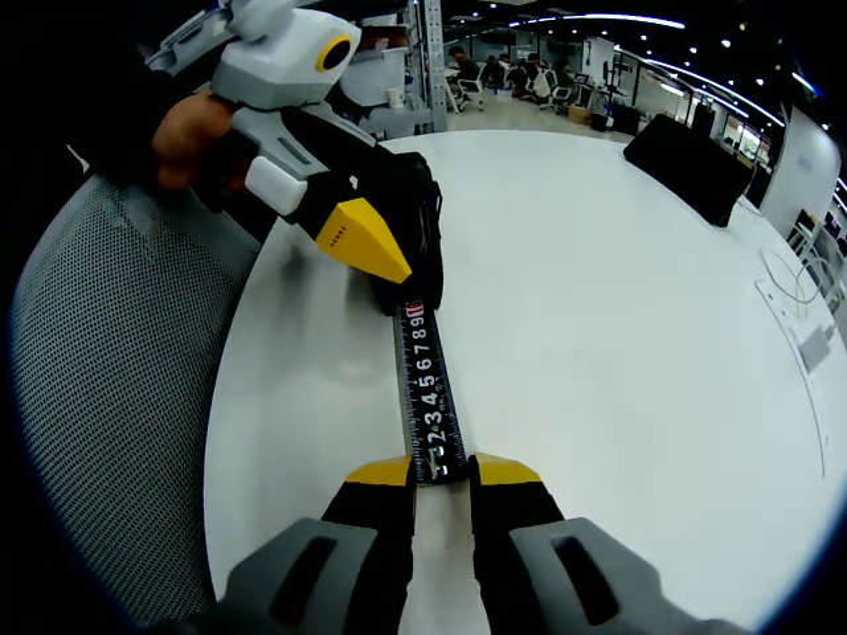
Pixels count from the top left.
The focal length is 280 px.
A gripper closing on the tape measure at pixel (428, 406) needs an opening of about 2.4 cm.
